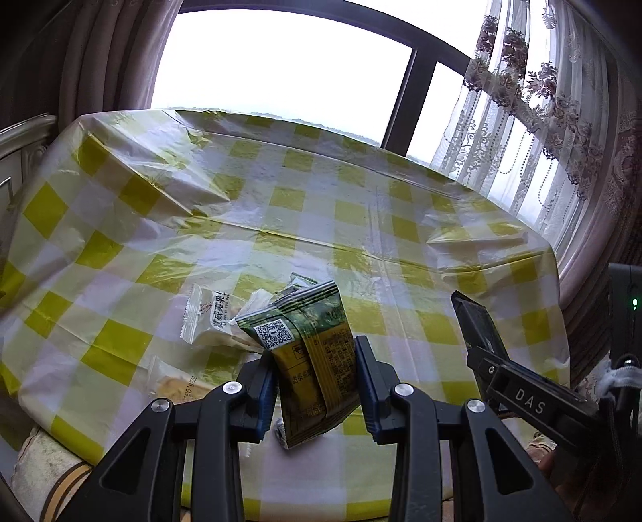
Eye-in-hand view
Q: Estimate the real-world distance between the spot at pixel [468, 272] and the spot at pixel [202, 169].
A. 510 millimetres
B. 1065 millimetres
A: A. 510 millimetres
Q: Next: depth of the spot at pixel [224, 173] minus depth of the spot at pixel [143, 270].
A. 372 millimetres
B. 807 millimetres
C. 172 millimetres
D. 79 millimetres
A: C. 172 millimetres
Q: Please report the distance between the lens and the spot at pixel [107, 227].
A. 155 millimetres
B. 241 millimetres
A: B. 241 millimetres
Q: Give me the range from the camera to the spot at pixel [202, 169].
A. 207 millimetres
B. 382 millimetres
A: B. 382 millimetres
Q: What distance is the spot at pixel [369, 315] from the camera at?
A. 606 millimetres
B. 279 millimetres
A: B. 279 millimetres
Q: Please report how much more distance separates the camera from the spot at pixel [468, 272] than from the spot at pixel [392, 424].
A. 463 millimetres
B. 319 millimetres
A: B. 319 millimetres
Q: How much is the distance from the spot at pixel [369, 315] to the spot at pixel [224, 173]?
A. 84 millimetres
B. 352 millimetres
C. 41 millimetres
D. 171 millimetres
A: B. 352 millimetres
